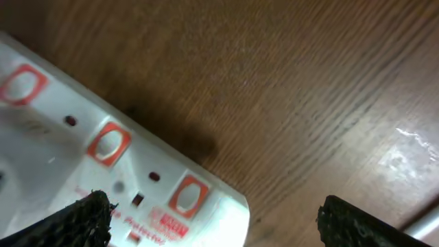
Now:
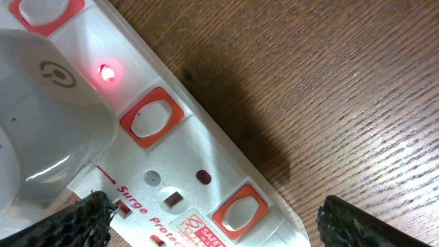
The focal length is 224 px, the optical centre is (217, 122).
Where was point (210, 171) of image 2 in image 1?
[158, 171]
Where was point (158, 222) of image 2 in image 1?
[131, 220]
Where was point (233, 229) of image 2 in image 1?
[186, 210]
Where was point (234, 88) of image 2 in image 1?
[167, 110]
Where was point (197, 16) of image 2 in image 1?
[129, 69]
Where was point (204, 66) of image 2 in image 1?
[142, 101]
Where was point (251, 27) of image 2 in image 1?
[167, 68]
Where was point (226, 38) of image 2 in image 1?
[153, 79]
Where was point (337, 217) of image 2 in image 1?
on the gripper
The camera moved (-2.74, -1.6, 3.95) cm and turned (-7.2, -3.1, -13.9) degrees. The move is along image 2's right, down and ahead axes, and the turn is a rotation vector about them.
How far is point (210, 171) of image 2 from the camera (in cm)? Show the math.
Match in image 1: (158, 171)
Lens distortion: small
Without the rotation = (158, 171) rotated by (7.2, 3.1, 13.9) degrees = (165, 128)
Shift in x = 165 - 210 = -45 px
Pixels from centre = 165 - 217 = -52 px
Depth = (focal length * move right - pixels from centre * move ahead) / shift = (224 * (-2.74) - (-52) * 3.95) / (-45) = (-613.76 - (-205.4)) / (-45) = -408.36 / (-45) = 9.1 cm
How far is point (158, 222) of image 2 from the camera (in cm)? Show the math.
Match in image 1: (131, 220)
Lens distortion: small
Without the rotation = (131, 220) rotated by (7.2, 3.1, 13.9) degrees = (131, 166)
Shift in y = 166 - 222 = -56 px
Pixels from centre = 166 - 122 = 44 px
Depth = (focal length * move down - pixels from centre * move ahead) / shift = (224 * (-1.6) - 44 * 3.95) / (-56) = (-358.4 - 173.8) / (-56) = -532.2 / (-56) = 9.5 cm
